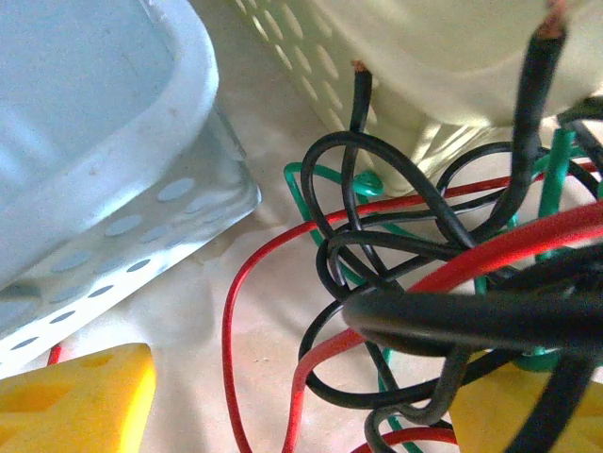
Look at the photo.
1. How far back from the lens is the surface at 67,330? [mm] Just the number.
123
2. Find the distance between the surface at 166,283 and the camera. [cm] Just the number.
13.9
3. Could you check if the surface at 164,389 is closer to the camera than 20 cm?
yep
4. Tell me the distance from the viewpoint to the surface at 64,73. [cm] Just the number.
15.9
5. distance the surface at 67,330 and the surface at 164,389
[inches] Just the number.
1.5
